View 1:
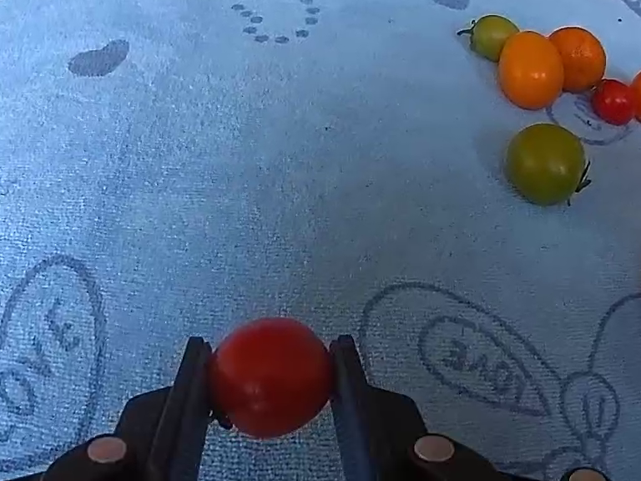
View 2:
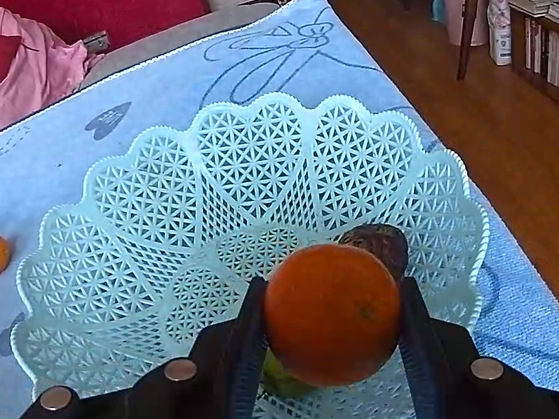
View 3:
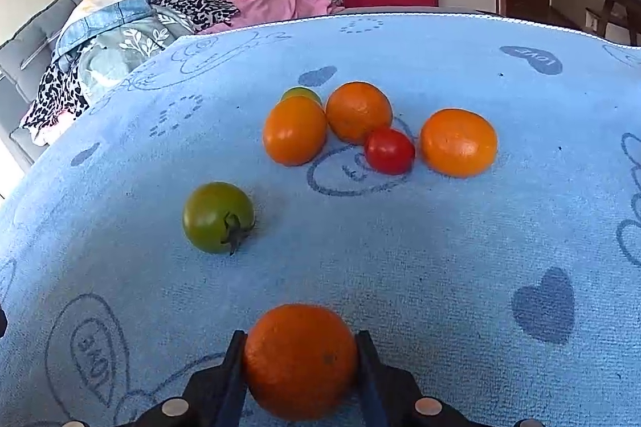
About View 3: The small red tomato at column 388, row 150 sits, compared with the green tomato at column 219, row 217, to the right in the photo.
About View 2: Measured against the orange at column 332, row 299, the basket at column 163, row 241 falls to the left in the image.
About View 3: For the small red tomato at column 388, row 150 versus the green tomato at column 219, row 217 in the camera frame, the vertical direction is up.
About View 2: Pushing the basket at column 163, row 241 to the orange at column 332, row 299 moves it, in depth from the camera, closer
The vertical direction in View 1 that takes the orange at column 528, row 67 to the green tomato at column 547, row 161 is down.
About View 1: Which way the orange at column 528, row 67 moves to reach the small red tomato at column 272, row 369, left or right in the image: left.
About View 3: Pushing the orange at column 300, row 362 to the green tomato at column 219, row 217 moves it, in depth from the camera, farther
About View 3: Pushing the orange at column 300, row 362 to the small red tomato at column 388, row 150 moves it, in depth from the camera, farther
